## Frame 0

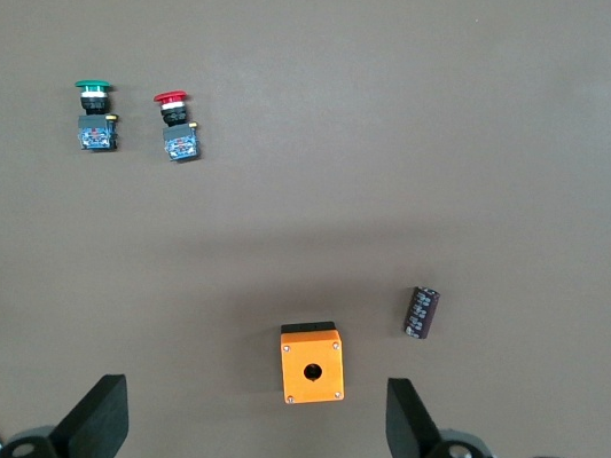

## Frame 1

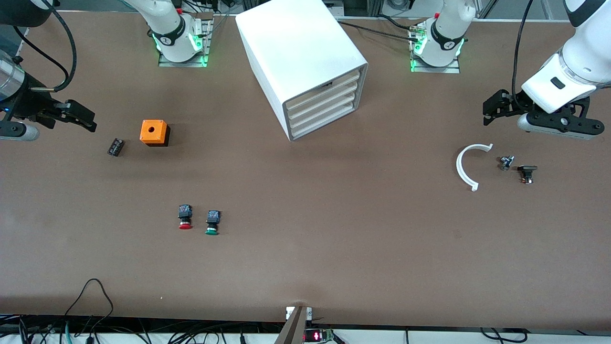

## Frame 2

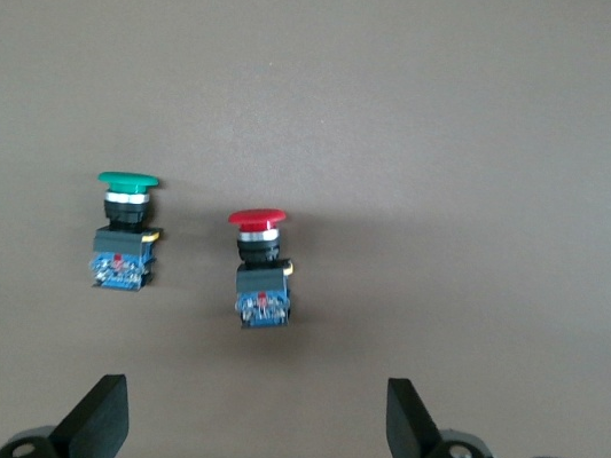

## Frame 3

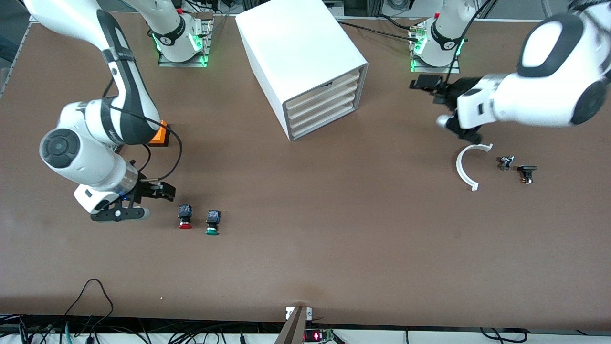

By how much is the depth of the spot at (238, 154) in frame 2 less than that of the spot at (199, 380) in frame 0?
27.8 cm
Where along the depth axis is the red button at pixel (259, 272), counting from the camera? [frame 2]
29.4 cm
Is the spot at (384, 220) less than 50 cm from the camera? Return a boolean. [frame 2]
true
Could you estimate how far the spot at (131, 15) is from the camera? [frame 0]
51.6 cm
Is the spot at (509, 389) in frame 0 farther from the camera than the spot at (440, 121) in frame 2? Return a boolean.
true
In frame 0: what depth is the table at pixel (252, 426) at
60.7 cm
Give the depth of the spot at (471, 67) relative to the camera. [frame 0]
55.0 cm
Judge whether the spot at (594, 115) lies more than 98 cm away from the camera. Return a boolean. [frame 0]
false
